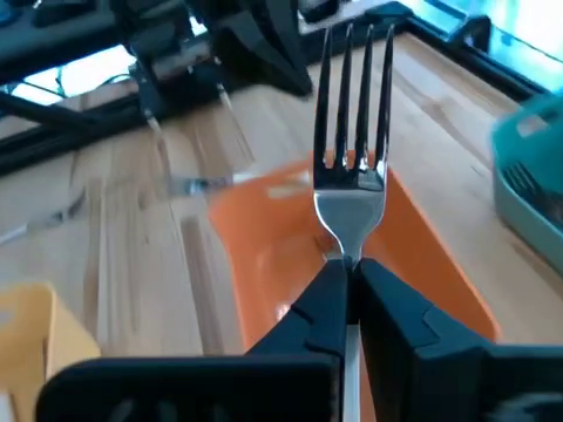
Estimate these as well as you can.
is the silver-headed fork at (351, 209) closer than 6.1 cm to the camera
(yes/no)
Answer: No
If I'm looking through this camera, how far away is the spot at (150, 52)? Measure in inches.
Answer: It's roughly 19.8 in from the lens.
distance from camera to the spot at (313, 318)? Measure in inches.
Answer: 2.7 in.
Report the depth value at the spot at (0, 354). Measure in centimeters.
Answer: Around 33.0 cm.
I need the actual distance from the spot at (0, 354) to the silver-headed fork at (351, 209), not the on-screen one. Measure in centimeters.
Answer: Approximately 35.3 cm.
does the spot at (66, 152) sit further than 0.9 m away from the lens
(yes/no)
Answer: No
